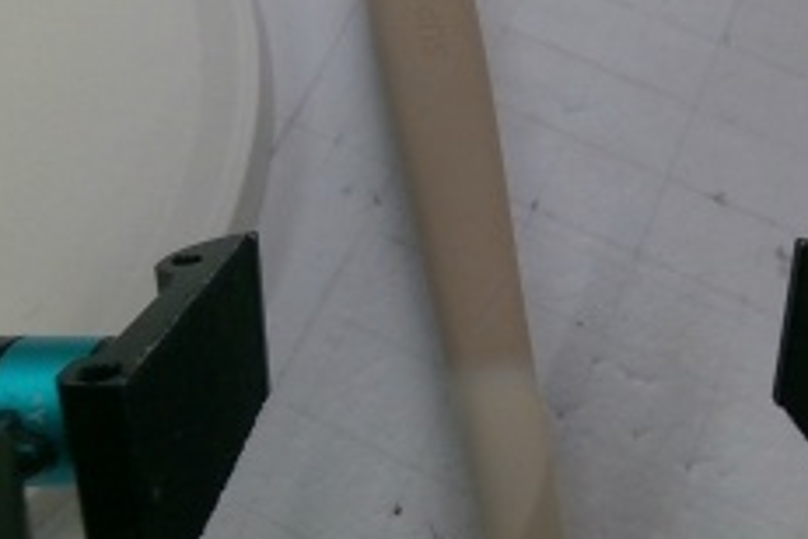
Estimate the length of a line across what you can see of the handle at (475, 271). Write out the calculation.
Actual size: about 1.7 cm
Opposite edges: (427, 281), (517, 263)
Size in the image = sqrt((517 - 427)^2 + (281 - 263)^2) = 92 px
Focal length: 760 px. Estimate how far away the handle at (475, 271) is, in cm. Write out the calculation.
Depth = focal length * actual size / size in the image = 760 * 1.7 / 92 = 14.0 cm
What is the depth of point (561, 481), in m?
0.14
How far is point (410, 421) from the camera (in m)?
0.15
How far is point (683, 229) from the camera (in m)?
0.16
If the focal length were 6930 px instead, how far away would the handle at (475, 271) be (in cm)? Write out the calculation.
Depth = focal length * actual size / size in the image = 6930 * 1.7 / 92 = 128.1 cm
